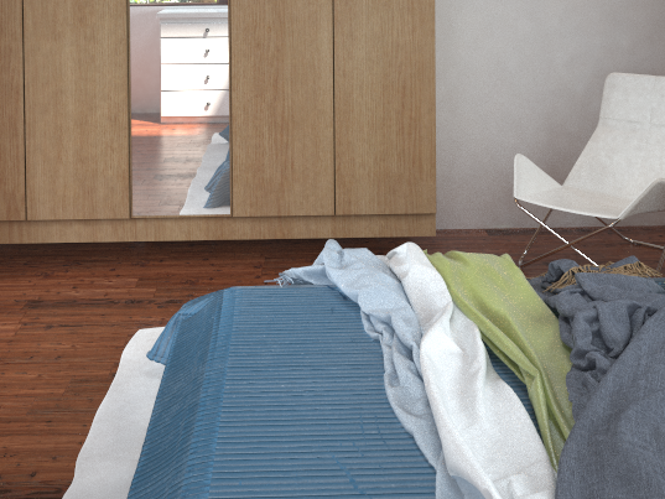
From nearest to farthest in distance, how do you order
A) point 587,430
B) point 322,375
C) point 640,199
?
point 587,430 < point 322,375 < point 640,199

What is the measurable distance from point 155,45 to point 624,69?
7.53 feet

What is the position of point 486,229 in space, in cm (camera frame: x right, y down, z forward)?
(75, -10, 541)

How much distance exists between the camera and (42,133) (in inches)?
182

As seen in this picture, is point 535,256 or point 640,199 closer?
point 640,199

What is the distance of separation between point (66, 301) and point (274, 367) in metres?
1.73

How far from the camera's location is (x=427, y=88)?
463cm

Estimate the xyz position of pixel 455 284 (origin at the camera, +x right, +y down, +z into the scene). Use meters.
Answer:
(0.36, 0.09, 3.29)

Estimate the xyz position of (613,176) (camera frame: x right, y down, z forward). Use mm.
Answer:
(1238, -319, 4838)

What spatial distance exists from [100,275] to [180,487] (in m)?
2.48

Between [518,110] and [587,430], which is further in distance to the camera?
[518,110]

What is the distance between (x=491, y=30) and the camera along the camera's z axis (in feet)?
17.0

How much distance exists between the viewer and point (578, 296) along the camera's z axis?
303 centimetres

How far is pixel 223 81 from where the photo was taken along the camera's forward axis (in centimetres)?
460

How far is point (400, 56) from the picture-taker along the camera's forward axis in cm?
459

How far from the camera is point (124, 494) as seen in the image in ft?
9.56

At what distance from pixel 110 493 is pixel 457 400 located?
919 mm

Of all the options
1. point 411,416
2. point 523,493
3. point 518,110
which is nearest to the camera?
point 523,493

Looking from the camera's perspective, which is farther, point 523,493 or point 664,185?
point 664,185

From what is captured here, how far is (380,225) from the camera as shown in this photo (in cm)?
482

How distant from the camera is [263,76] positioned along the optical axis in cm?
459

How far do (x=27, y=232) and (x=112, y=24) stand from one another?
38.2 inches

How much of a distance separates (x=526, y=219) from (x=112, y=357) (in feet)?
7.78
